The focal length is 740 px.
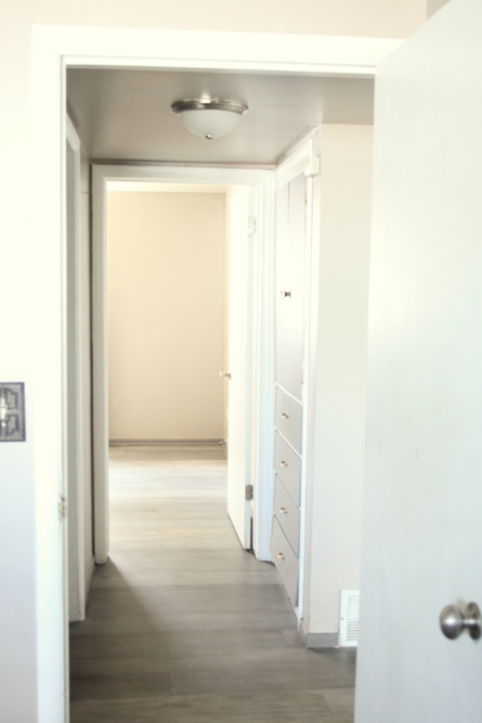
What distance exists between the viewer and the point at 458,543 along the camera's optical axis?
4.35 ft

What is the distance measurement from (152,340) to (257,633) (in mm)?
4237

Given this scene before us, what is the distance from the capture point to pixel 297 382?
11.4ft

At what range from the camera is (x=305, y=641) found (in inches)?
127

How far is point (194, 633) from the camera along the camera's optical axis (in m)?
3.29

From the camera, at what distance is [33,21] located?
174 cm

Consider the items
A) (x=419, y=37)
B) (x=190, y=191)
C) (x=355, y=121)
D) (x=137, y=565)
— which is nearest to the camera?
(x=419, y=37)

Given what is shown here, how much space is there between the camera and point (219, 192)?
7.05m

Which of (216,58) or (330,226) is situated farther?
(330,226)

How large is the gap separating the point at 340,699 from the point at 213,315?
480 cm

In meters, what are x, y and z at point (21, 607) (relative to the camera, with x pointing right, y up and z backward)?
(-0.54, -0.60, -1.81)

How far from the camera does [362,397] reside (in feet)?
10.3

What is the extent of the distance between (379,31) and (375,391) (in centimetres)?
88

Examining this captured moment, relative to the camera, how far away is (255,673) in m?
2.95

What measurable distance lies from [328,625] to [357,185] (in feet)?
6.17

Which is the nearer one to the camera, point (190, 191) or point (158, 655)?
point (158, 655)

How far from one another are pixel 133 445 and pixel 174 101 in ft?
16.1

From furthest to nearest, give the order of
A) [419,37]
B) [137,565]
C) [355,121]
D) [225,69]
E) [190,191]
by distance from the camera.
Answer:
[190,191]
[137,565]
[355,121]
[225,69]
[419,37]

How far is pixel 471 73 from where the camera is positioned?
4.31 ft

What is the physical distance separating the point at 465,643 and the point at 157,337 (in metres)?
6.08

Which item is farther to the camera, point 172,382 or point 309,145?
point 172,382

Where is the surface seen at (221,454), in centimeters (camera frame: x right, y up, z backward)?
(-18, -86, -689)

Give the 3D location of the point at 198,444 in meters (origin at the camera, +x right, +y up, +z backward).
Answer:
(-0.41, -0.81, -7.26)
